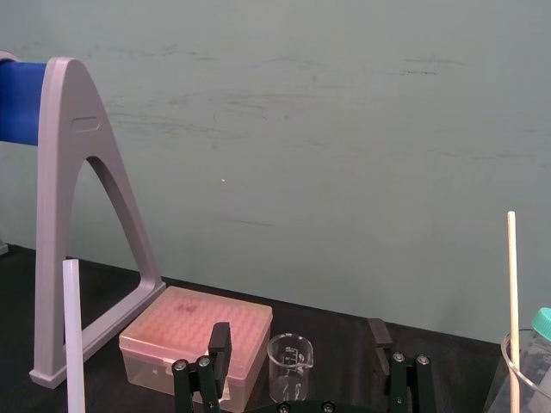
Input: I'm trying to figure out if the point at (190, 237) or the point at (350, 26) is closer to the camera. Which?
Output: point at (350, 26)
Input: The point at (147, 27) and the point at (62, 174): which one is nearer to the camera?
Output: point at (62, 174)
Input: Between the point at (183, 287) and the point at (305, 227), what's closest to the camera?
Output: point at (183, 287)
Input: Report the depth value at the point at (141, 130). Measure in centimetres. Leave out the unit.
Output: 70.8
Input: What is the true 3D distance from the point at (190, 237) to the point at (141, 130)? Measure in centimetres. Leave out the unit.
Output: 25.4
